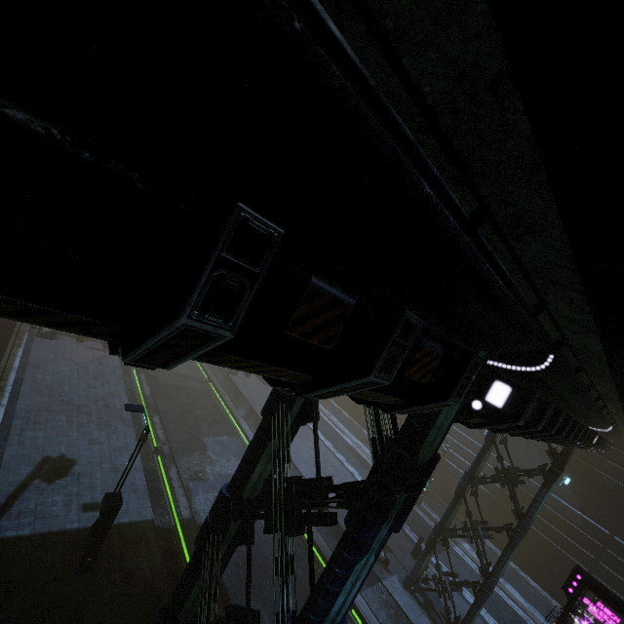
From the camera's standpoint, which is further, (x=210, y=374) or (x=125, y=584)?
(x=210, y=374)

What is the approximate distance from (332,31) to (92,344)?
27845 millimetres

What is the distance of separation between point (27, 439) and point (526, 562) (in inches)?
1255

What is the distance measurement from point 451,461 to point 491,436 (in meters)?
15.5

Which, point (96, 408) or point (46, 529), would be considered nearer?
point (46, 529)

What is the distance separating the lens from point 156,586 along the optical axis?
10328 millimetres

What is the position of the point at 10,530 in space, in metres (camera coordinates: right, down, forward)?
(-9.49, 6.88, 9.81)

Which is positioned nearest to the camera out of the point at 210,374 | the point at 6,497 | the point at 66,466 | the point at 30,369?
the point at 6,497

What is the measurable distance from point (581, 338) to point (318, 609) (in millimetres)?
5122

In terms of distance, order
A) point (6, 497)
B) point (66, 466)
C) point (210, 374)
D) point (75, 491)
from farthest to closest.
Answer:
point (210, 374)
point (66, 466)
point (75, 491)
point (6, 497)

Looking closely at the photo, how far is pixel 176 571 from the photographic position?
1203 centimetres

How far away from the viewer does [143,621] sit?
355 inches

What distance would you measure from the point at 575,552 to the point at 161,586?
85.7 feet

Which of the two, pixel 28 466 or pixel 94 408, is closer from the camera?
pixel 28 466

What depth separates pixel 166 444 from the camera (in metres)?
17.6

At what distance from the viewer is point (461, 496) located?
15.1m

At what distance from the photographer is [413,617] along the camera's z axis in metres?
14.1

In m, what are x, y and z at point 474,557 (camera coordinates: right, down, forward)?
(11.04, 16.68, 21.22)

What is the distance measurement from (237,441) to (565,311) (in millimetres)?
22845

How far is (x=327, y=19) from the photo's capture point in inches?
43.6

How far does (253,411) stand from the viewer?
26141mm

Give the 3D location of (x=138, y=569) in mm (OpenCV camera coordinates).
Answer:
(-5846, 8711, 10539)

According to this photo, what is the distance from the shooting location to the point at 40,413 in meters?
14.8
